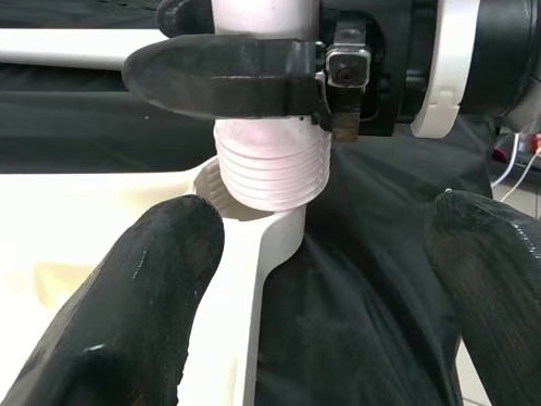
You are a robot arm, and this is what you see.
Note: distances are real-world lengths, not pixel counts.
**I'm wondering how far pixel <10, 51> is from pixel <284, 337>.**
0.274 m

**Is pixel <443, 221> nearer to the camera than pixel <339, 291>, or the other way round?**
Pixel <443, 221>

**Are the camera and pixel <277, 23> less than 0.08 m apart?**
No

**How far into the scene is pixel <284, 337>, counting from the camera?**
0.178 m

**Work out how far pixel <10, 51> is from the camera's viewpoint.**
0.307 m

**which one closer to camera, pixel <466, 166> or pixel <256, 122>?**
Pixel <256, 122>

**Between pixel <256, 122> and pixel <443, 221>, how far is it?**
0.079 m

